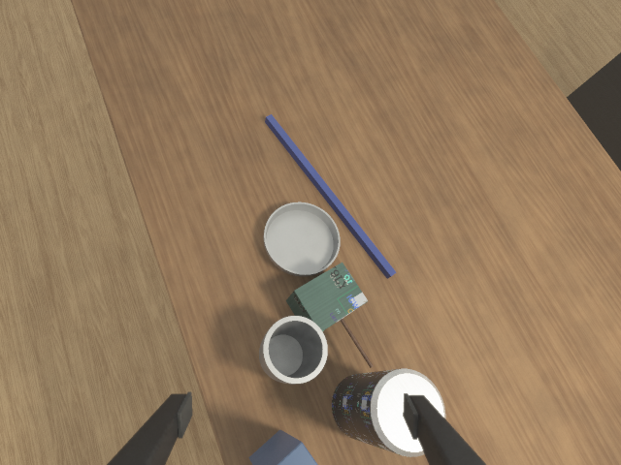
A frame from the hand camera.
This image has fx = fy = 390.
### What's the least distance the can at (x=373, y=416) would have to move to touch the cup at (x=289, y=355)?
3.7cm

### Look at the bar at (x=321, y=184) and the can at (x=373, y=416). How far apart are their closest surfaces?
12.0cm

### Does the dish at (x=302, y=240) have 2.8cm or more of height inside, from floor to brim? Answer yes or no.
no

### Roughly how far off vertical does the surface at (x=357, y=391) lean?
0°

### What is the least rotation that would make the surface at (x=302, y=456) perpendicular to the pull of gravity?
0°

